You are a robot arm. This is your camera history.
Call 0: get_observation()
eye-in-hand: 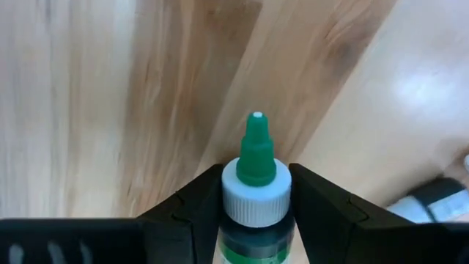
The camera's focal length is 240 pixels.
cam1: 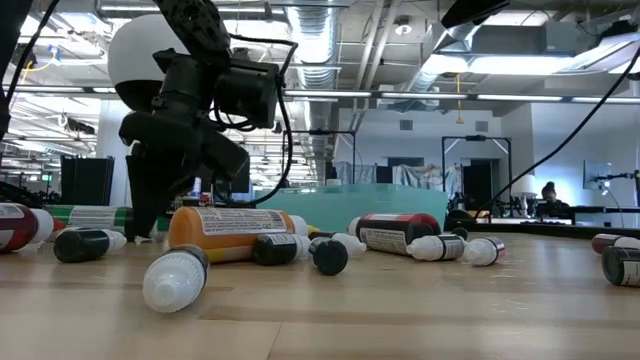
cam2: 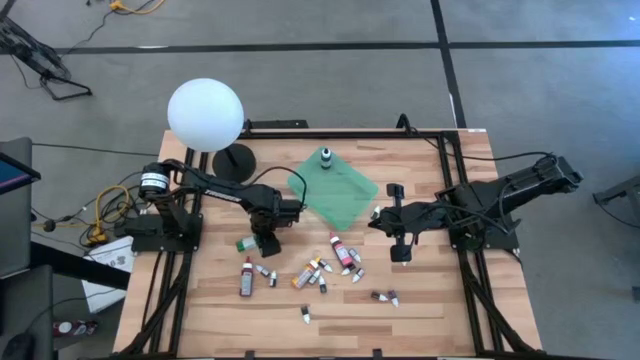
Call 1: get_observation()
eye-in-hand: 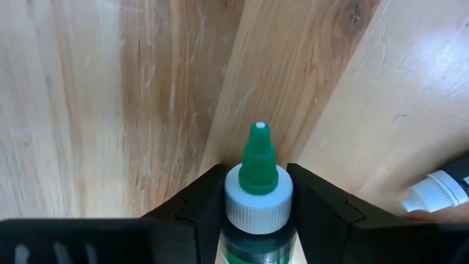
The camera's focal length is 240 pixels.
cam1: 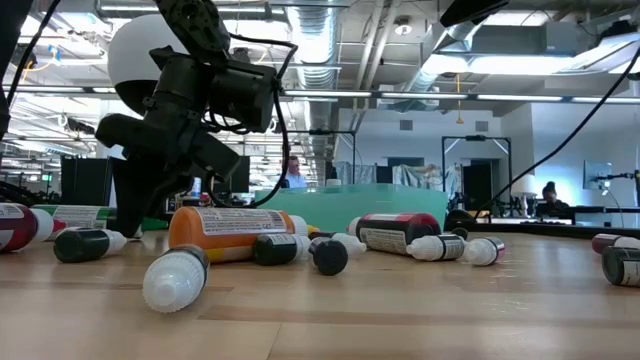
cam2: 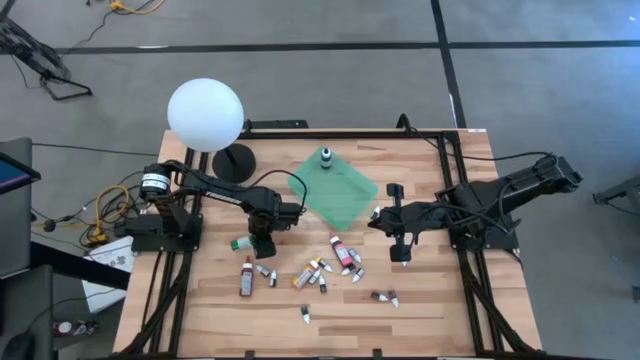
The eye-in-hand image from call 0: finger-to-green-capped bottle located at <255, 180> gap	2.4 centimeters
